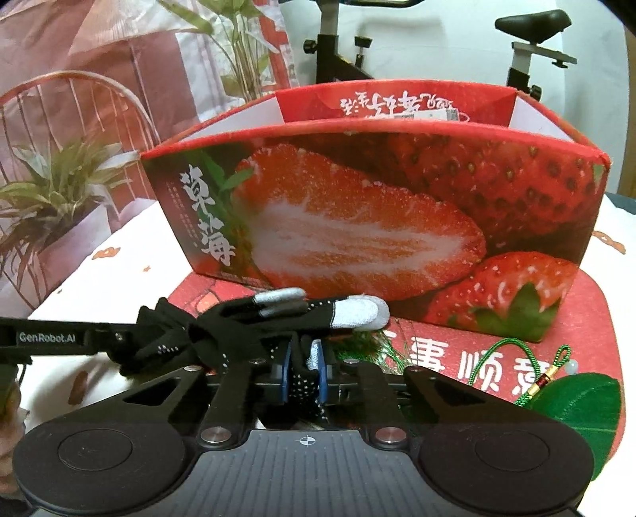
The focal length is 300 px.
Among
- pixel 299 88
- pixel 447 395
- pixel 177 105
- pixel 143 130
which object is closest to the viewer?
pixel 447 395

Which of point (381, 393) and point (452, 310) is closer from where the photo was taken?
point (381, 393)

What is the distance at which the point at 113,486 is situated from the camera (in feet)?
0.123

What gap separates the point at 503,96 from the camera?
211 millimetres

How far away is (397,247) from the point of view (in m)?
0.150

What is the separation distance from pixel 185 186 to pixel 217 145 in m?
0.052

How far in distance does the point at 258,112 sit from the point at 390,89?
0.153m

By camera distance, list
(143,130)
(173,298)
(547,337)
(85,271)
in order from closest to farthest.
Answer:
1. (547,337)
2. (173,298)
3. (85,271)
4. (143,130)

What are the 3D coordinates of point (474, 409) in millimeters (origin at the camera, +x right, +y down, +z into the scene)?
(45, 35, 64)

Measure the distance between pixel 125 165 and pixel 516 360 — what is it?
21.54 inches

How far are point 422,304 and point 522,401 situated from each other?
0.084 m

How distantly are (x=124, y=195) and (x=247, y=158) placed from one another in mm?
380

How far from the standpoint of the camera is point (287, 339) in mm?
140

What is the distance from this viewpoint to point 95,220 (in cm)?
37.5

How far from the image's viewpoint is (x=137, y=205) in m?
0.442

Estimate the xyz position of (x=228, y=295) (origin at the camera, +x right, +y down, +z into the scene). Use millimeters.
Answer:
(-63, 14, 240)

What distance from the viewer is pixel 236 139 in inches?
5.82

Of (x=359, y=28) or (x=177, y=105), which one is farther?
(x=359, y=28)

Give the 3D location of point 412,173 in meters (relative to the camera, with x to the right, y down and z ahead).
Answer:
(0.047, -0.046, 0.119)

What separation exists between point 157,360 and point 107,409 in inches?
4.64

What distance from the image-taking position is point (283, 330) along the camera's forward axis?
0.144 m

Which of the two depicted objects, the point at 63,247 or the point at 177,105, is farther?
the point at 177,105

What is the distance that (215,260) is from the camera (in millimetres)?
240
